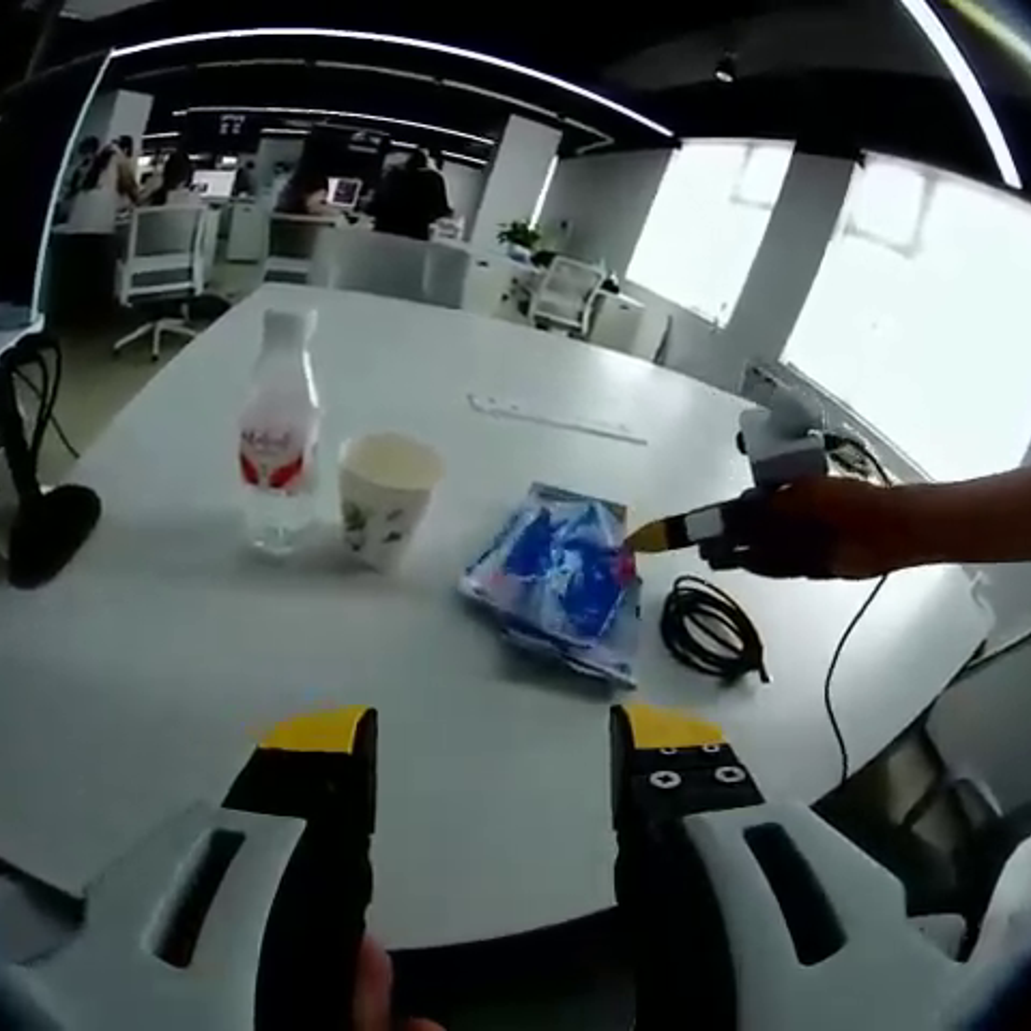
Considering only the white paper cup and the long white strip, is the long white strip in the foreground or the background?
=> The background
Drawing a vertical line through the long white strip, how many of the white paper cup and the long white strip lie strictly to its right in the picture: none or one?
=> None
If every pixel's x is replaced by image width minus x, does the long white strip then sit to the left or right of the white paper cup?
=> Left
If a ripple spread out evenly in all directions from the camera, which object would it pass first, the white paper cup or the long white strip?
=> The white paper cup
